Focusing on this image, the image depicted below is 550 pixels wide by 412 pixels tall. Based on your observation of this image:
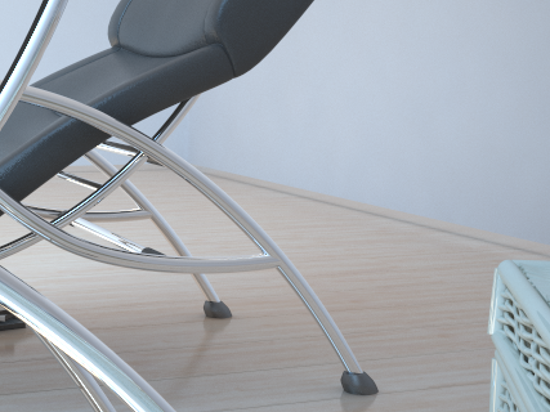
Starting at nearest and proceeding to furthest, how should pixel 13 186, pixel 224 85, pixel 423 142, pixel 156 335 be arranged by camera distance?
pixel 13 186
pixel 156 335
pixel 423 142
pixel 224 85

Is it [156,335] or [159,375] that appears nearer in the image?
[159,375]

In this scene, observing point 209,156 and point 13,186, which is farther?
point 209,156

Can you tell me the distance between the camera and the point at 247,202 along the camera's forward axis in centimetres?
571

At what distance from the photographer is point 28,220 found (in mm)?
2088

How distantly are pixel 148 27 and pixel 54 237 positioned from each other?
2.43 ft

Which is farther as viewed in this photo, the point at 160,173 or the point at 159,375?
the point at 160,173

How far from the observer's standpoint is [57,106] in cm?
209

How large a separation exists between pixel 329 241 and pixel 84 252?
2448 mm

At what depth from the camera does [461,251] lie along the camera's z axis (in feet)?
14.3

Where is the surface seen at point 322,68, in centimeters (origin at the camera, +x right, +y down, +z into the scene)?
(23, -69, 576)

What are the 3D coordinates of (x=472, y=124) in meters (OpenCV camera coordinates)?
(0.78, -0.33, 4.67)

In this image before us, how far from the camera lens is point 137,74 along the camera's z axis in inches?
96.8

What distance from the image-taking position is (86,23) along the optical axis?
7040 millimetres

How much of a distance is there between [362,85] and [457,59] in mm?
759

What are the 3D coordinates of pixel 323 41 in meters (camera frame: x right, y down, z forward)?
(0.24, -0.82, 5.74)

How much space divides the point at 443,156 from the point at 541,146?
618mm

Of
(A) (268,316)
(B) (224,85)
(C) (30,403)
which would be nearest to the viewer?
(C) (30,403)

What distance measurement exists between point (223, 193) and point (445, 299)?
54.2 inches

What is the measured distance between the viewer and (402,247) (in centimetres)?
441

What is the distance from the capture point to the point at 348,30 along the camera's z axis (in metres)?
5.52

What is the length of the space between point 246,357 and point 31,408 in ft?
2.04

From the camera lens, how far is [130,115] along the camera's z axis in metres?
2.20
